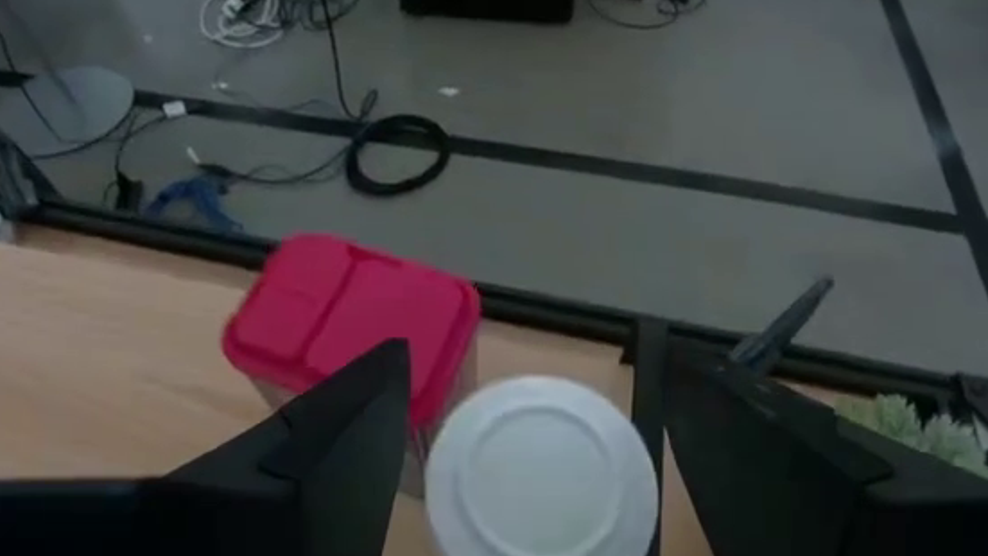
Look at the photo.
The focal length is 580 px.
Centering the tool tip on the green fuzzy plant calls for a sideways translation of 6.9in to the right.
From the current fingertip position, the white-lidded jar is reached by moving 0.1in to the right, 0.9in down and 0.2in back.
